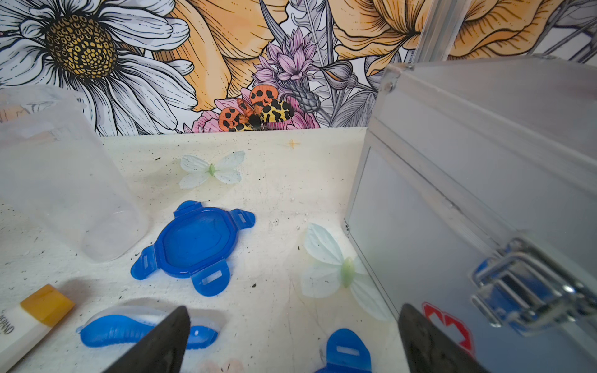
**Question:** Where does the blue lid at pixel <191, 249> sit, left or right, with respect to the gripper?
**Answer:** left

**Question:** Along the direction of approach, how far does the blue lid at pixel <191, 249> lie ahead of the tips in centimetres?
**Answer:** 11.1

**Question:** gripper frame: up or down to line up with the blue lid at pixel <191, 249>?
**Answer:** down

